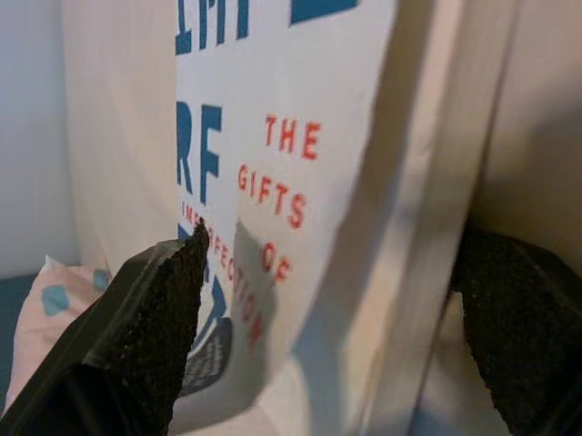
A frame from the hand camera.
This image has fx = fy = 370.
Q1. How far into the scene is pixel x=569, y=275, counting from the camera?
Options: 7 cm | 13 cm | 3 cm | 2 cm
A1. 7 cm

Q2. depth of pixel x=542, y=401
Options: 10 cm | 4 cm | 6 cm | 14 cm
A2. 6 cm

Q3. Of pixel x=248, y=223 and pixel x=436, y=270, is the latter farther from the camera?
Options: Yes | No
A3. No

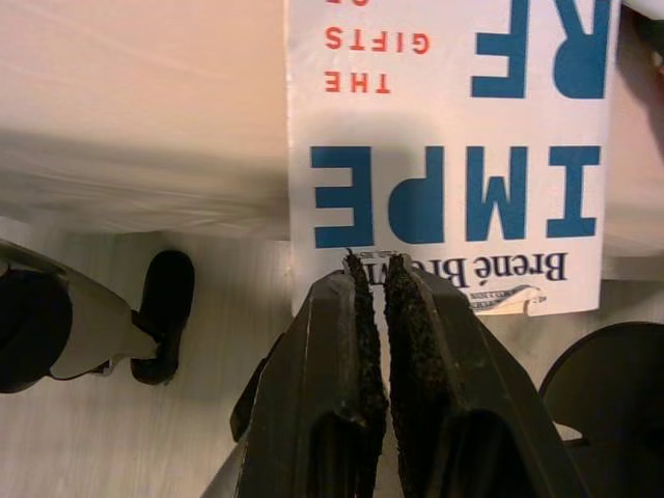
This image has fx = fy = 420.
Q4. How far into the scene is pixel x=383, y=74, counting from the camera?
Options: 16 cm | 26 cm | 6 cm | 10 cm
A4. 16 cm

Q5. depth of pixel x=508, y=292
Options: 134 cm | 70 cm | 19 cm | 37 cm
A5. 19 cm

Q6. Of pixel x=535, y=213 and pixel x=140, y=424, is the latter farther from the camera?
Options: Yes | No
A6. Yes

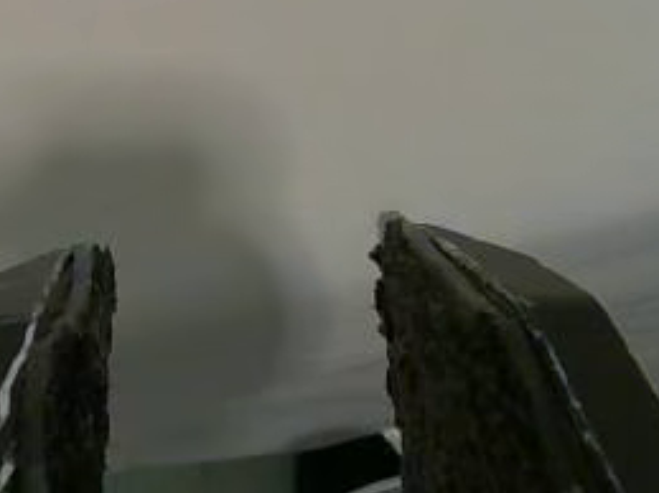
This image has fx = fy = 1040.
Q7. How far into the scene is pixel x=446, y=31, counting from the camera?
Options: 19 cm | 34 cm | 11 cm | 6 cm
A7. 19 cm

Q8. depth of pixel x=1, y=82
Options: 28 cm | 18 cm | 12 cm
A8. 18 cm

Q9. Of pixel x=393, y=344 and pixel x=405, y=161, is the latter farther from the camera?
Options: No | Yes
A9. Yes

